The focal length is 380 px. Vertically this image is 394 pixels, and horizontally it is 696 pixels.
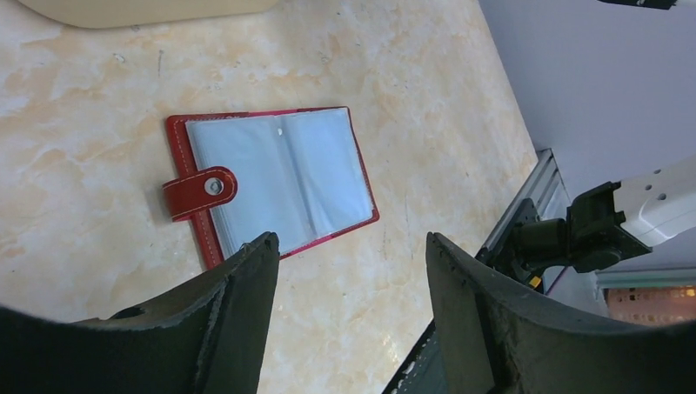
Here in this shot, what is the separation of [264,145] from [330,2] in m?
0.184

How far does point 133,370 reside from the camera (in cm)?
5.4

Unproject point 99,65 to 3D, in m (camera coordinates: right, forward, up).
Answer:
(-0.136, 0.204, 0.072)

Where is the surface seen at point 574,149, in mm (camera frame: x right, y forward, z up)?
(443, 724, 94)

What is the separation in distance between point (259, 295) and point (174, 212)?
114mm

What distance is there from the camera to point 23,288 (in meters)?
0.165

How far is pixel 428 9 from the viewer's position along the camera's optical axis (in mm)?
500

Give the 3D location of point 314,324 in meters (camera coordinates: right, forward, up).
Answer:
(-0.024, 0.269, -0.091)

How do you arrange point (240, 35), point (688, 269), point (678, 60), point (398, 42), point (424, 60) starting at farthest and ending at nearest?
1. point (688, 269)
2. point (678, 60)
3. point (424, 60)
4. point (398, 42)
5. point (240, 35)

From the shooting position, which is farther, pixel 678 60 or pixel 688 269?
pixel 688 269

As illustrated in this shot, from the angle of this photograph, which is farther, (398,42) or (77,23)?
(398,42)

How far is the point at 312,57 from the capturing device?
12.72 inches

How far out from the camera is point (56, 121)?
0.606 ft

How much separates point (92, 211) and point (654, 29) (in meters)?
0.773

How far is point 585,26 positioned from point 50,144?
2.465 feet

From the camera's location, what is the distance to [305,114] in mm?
295

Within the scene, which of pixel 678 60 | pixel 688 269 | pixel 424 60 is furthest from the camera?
pixel 688 269

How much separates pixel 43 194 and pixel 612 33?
0.773 m

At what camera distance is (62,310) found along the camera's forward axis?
0.172 meters

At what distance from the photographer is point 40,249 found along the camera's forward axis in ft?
0.562

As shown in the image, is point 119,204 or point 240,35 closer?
point 119,204

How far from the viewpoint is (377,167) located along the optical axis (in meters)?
0.354

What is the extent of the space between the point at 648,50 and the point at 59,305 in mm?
799
